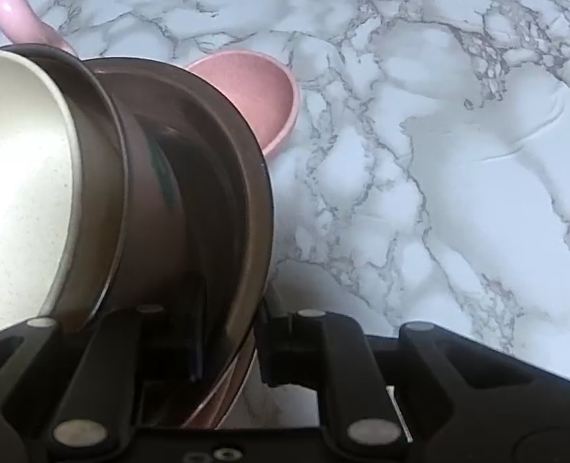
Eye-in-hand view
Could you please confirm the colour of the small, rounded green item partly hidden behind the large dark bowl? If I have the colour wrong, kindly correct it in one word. Pink
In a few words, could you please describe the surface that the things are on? White marble-patterned surface with grey veins
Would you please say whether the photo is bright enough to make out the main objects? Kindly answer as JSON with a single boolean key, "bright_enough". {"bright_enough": true}
Report the point-to-point distance between the pink dish near (267,101) and point (450,43). Use metres. Leave out the unit. 0.150
the pink dish near (267,101) further than 0.39 meters from cam No.
